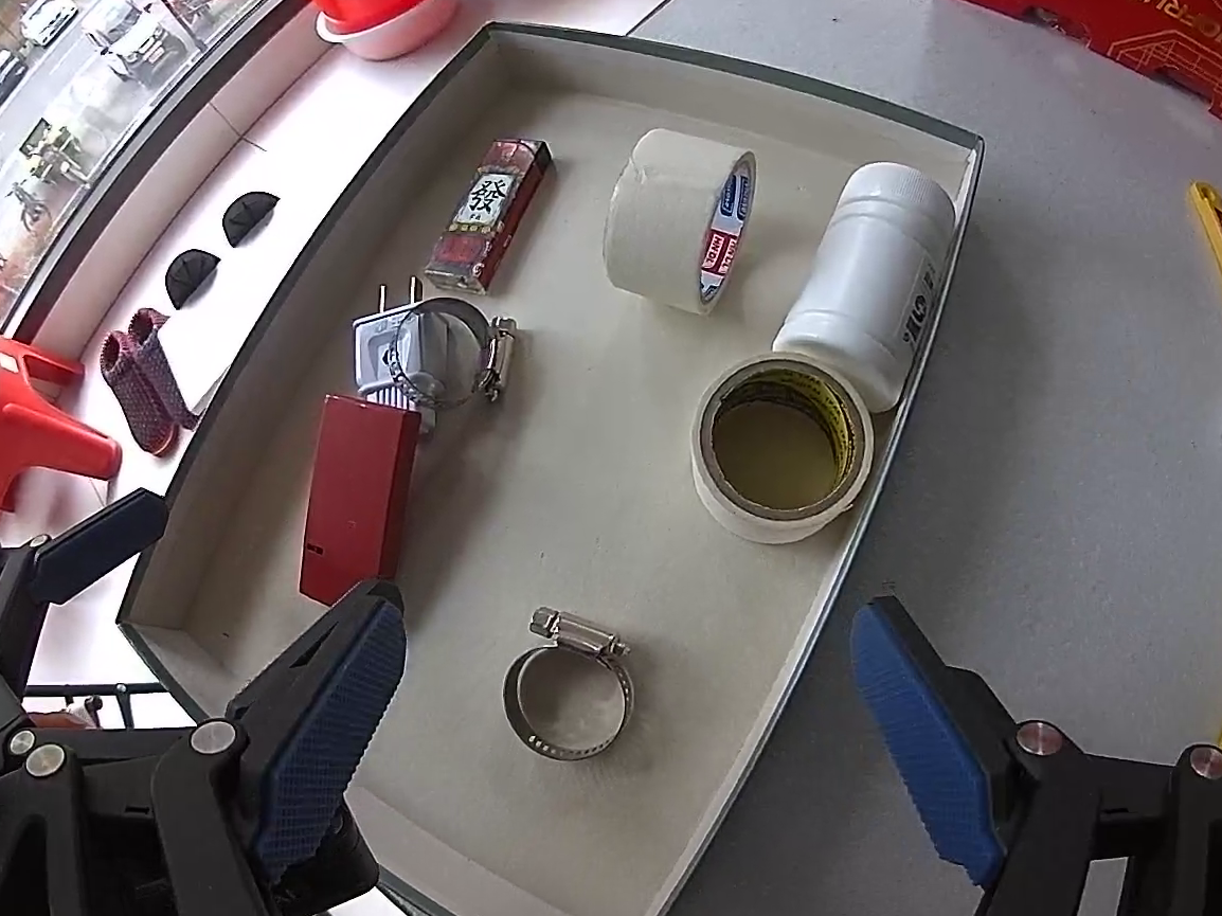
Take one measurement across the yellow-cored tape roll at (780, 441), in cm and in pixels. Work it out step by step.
Real size ≈ 4.7 cm
Opposite edges: (692, 448), (873, 448)
Size in pixels = 873 - 692 = 181 px
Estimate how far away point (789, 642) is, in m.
0.176
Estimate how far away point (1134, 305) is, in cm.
18.9
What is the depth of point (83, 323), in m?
1.035
